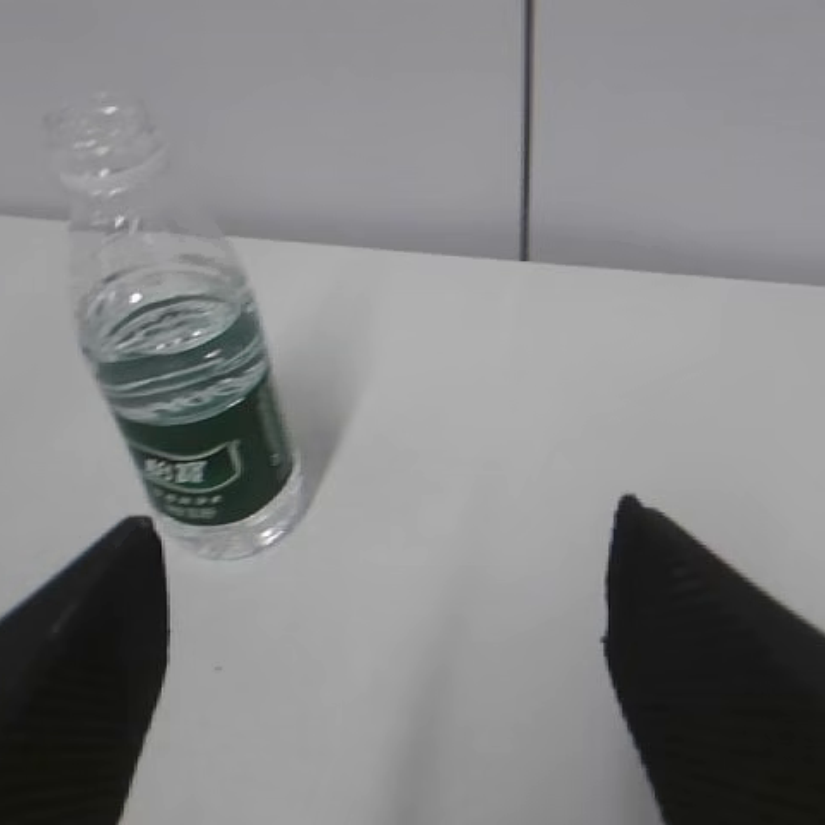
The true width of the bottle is 5.6 cm.
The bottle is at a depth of 26.7 cm.
